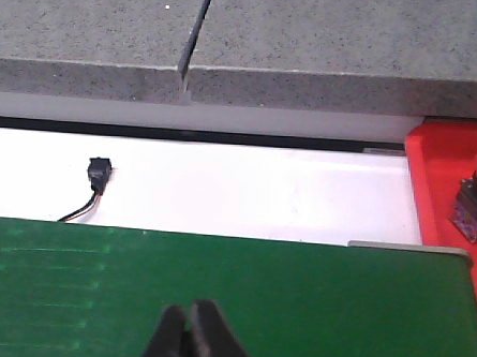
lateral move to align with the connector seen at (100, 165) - Left by 0.087 m.
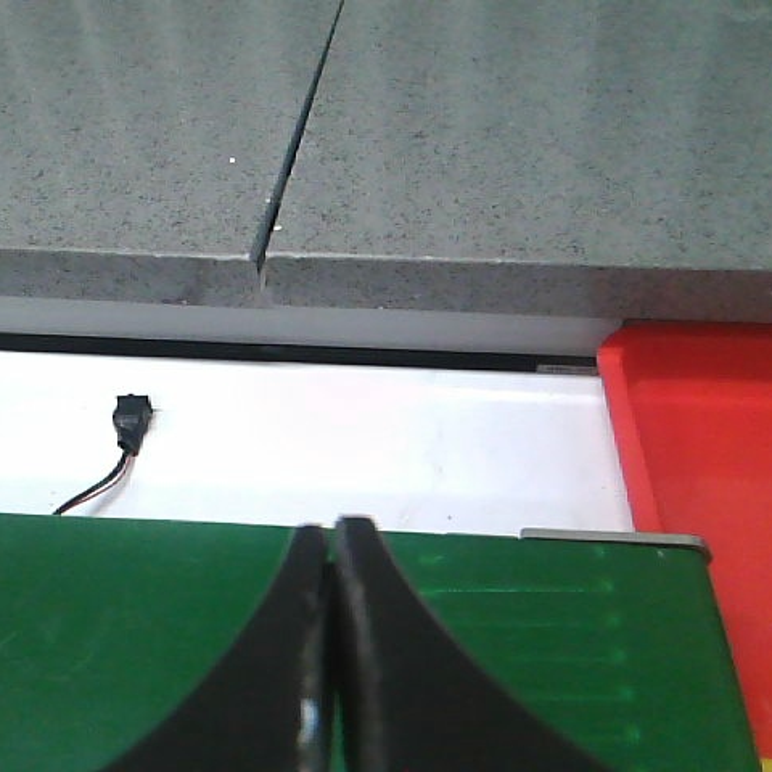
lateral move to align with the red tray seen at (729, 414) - Right by 0.238 m.
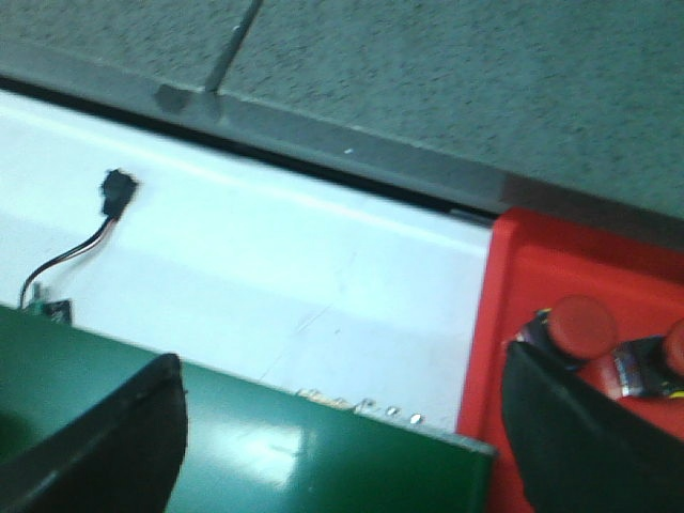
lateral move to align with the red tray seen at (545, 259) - Right by 0.149 m.
